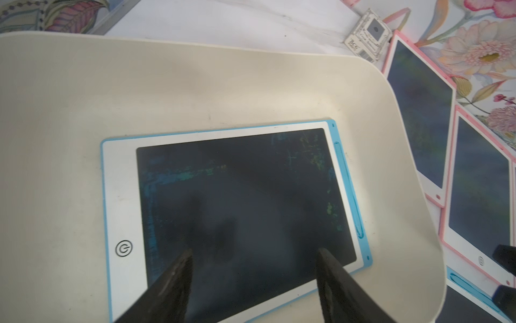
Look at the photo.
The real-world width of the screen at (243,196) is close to 22.6 cm.
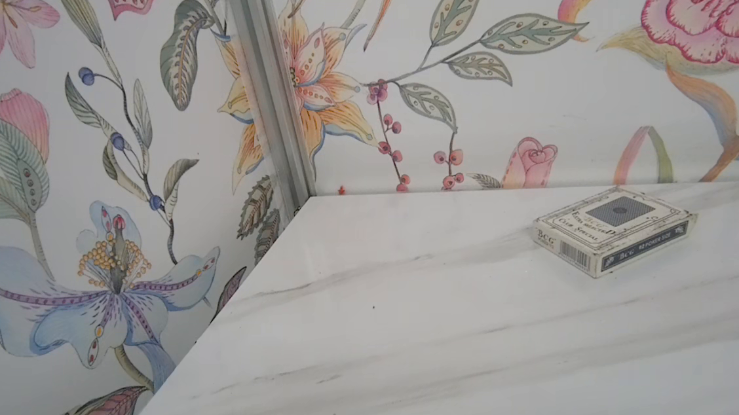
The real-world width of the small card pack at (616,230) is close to 9.6 cm.
